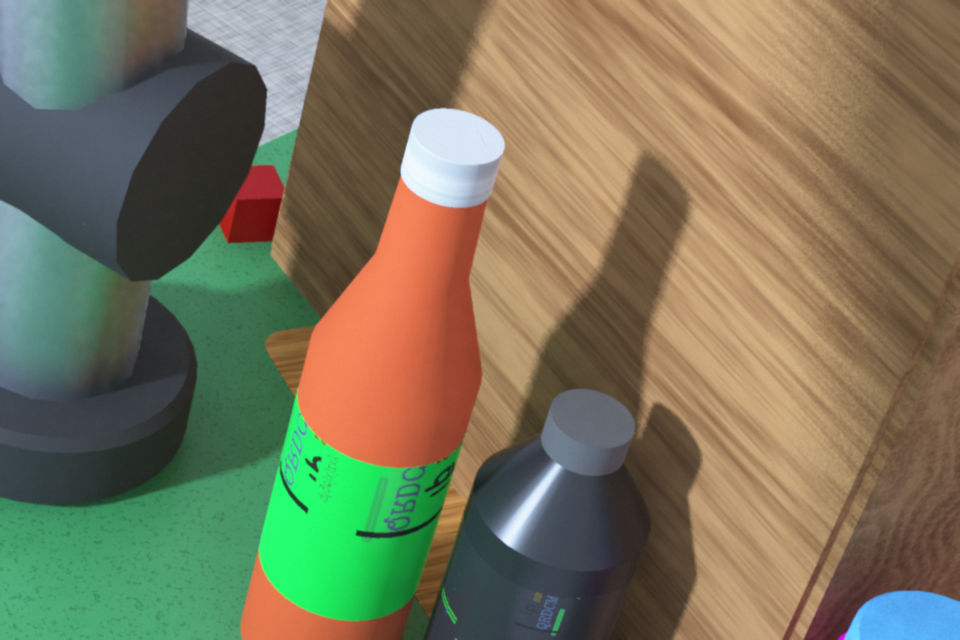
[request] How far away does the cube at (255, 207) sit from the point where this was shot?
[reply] Approximately 1038 millimetres.
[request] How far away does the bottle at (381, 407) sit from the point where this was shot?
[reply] Approximately 764 millimetres.
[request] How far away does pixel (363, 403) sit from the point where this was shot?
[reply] Approximately 765 millimetres.
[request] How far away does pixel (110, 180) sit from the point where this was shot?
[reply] Approximately 793 millimetres.
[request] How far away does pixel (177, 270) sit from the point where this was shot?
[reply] Approximately 1022 millimetres.
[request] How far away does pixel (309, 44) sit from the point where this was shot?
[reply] Approximately 2509 millimetres.
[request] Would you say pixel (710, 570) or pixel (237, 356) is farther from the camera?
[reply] Pixel (237, 356).
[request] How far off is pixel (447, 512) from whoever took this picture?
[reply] Approximately 941 millimetres.
